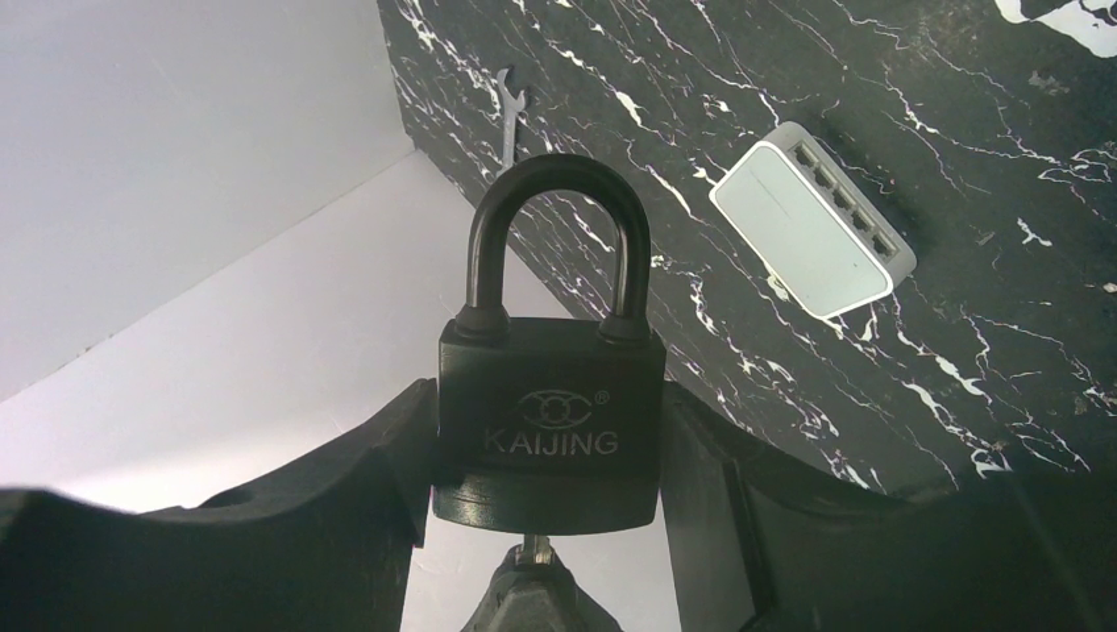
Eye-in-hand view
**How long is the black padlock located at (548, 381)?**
89 millimetres.

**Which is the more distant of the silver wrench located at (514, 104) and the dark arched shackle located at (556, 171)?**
The silver wrench.

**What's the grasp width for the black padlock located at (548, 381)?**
51 millimetres.

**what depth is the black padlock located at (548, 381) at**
127 millimetres.

